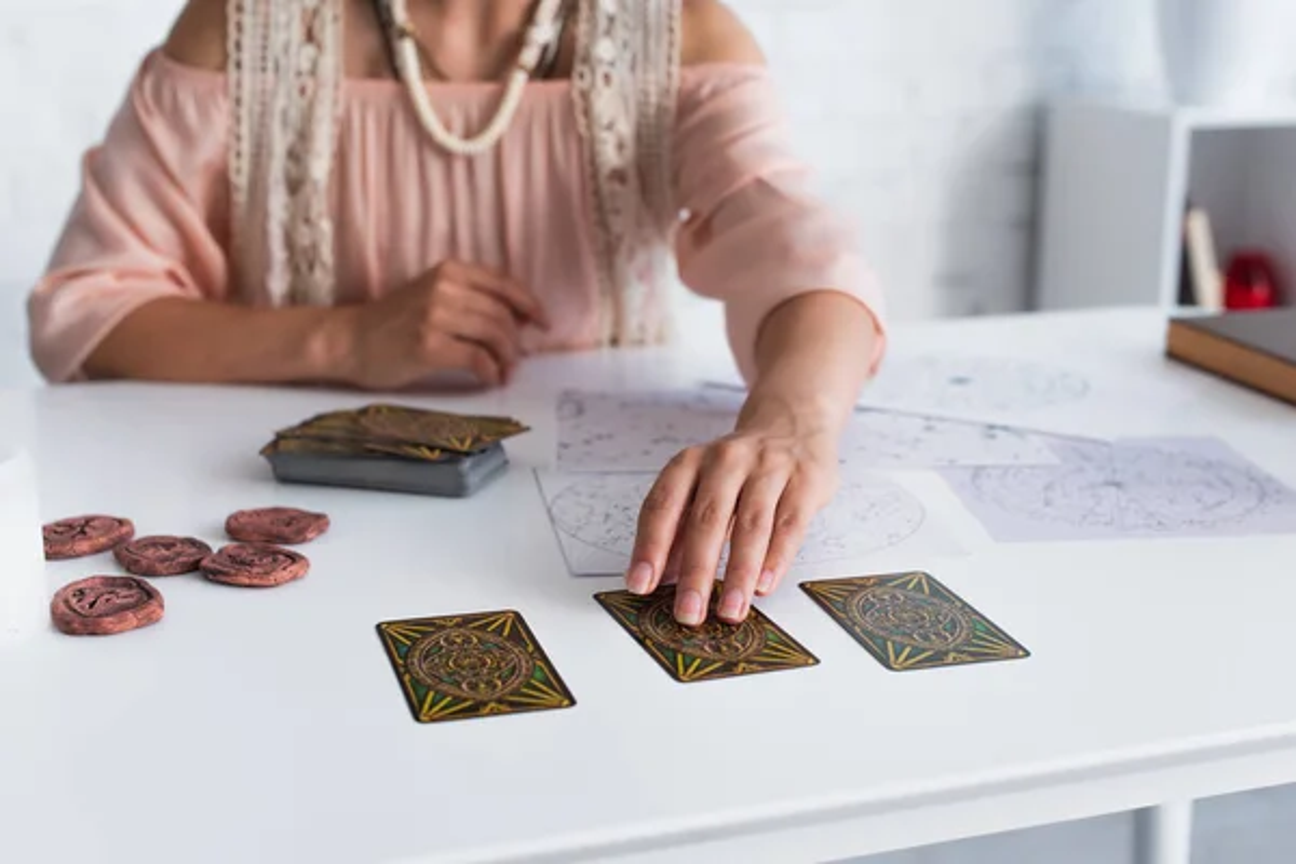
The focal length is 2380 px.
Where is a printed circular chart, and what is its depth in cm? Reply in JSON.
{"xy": [824, 541], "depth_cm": 135.9}
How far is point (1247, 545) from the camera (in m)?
1.357
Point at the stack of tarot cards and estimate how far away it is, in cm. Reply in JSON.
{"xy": [394, 450], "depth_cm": 143.1}
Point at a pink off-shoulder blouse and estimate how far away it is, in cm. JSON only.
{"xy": [443, 208], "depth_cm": 184.1}
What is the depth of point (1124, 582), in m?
1.302
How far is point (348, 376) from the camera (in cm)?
168.4
